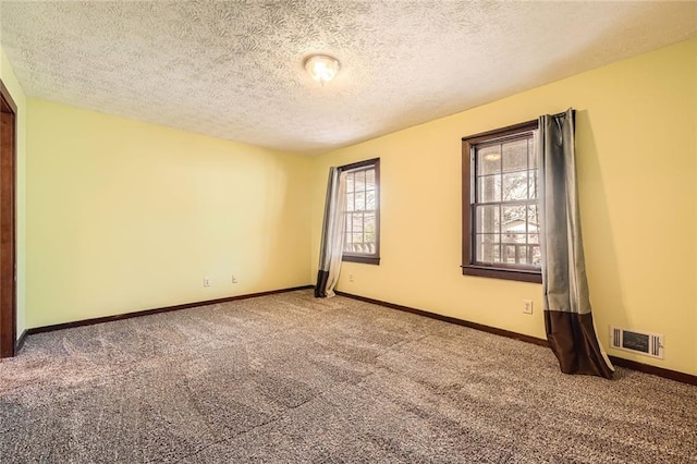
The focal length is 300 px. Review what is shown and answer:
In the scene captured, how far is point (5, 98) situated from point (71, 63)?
1.79ft

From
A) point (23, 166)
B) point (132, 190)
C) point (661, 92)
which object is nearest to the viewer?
point (661, 92)

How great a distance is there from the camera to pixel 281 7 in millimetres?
1768

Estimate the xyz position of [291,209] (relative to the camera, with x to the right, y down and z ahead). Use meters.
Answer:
(-0.98, -0.38, 5.23)

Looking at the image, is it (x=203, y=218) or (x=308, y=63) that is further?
(x=203, y=218)

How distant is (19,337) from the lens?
2.74 m

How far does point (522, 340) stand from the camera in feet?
9.47

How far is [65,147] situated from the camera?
321 centimetres

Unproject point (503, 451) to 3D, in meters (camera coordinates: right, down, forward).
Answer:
(0.75, 1.05, 1.46)

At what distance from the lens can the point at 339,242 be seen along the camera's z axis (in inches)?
189

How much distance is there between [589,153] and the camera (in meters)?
2.52

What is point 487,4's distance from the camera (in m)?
1.75

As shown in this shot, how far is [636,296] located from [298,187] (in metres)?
4.48

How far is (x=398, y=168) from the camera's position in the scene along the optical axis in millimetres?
4039

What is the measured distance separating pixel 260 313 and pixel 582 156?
372cm

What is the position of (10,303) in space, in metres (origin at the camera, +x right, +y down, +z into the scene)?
(-2.81, 0.59, 2.53)

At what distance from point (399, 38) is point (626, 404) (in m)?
2.72

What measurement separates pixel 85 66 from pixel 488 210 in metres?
3.87

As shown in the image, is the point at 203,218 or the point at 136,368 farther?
the point at 203,218

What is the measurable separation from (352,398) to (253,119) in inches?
123

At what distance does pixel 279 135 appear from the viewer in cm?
421

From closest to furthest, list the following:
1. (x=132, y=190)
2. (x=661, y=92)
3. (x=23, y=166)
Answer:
(x=661, y=92) < (x=23, y=166) < (x=132, y=190)
